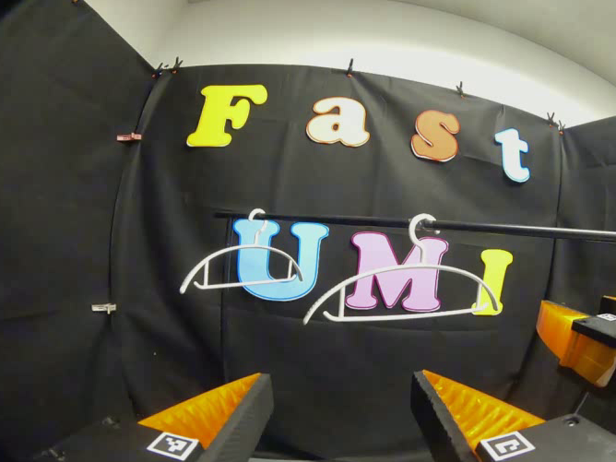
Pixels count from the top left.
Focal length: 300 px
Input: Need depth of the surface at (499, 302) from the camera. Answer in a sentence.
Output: It's about 95.6 cm away.
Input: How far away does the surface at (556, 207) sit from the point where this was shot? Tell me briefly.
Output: Looks like 98.9 cm.
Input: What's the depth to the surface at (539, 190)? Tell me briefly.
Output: Around 100.1 cm.
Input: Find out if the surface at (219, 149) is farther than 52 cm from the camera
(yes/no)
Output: yes
